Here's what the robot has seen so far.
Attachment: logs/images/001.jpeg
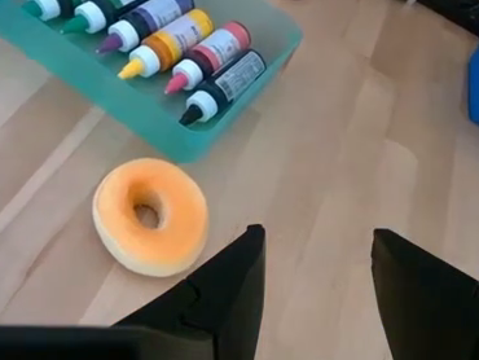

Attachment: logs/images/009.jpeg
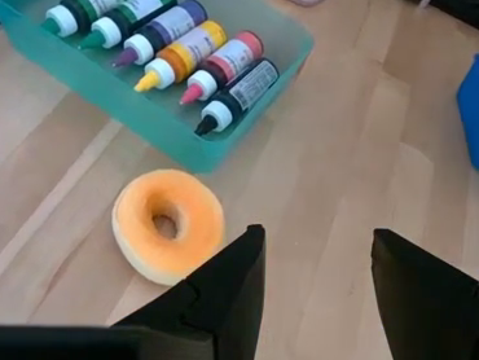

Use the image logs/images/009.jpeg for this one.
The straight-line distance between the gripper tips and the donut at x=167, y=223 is 25.7 centimetres.
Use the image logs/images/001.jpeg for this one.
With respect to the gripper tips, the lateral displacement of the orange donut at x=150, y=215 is 11.5 centimetres to the left.
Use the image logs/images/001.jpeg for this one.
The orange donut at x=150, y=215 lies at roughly 34.1 centimetres from the camera.
